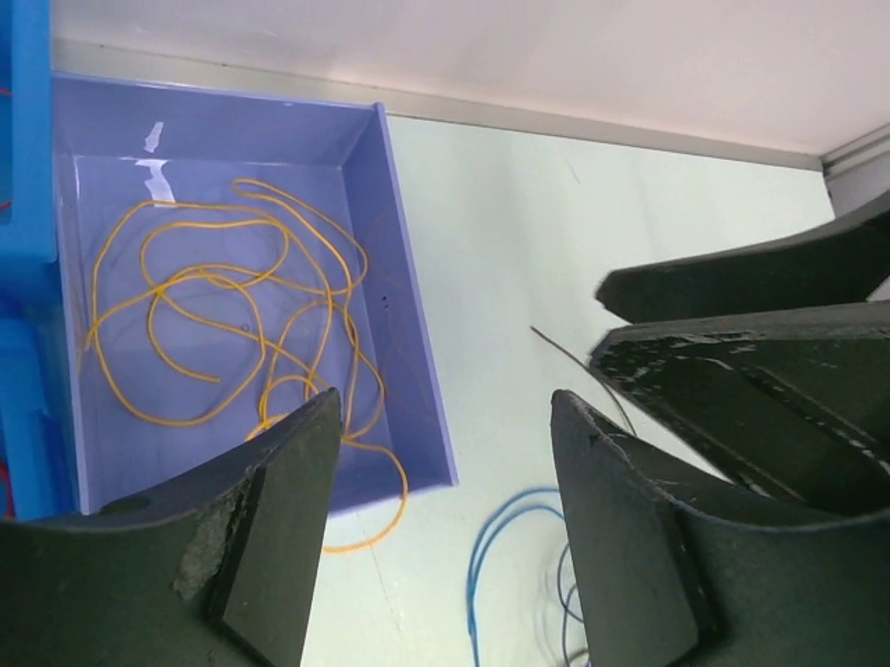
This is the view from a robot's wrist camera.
Operator: Does a leftward nudge carry the blue bin at pixel <29, 277> away from the centre or toward the centre of the image?
Robot: Away from the centre
Operator: Seen through the front of a slide of this image, which side holds the blue bin at pixel <29, 277>, right or left?
Robot: Left
